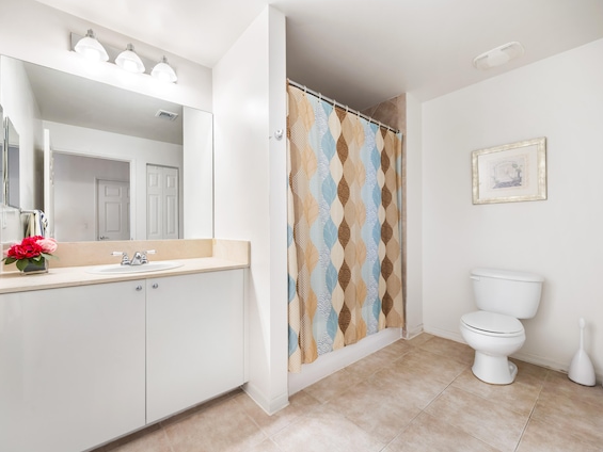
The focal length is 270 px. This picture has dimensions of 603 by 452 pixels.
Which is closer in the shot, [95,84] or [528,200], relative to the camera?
[95,84]

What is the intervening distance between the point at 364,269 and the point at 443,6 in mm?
1780

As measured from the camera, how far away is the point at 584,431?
147 centimetres

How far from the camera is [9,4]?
137 centimetres

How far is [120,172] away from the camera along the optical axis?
5.77ft

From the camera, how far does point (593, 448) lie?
4.46 ft

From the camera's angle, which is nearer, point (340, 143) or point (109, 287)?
point (109, 287)

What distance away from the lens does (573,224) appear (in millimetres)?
2041

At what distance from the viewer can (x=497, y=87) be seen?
2.35 meters

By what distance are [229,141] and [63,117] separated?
990 millimetres

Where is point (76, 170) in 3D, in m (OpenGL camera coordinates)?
(-1.38, 0.34, -1.60)

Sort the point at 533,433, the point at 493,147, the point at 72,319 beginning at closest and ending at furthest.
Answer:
the point at 72,319 < the point at 533,433 < the point at 493,147

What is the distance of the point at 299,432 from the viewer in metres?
1.42

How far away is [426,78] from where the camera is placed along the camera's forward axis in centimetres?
239

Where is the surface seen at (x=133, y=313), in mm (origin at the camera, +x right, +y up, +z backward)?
(-822, -431, -1288)

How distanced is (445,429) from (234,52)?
261cm

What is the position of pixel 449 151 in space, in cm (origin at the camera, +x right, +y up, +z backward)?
(140, 70, -263)

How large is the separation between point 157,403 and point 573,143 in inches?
124

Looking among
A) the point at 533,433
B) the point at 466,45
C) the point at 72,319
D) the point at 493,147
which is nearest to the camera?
the point at 72,319

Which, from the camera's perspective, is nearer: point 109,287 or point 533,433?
point 109,287

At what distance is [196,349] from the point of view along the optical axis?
1.49 meters

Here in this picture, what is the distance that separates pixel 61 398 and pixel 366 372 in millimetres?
1799

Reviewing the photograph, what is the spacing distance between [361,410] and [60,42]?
2.78 metres
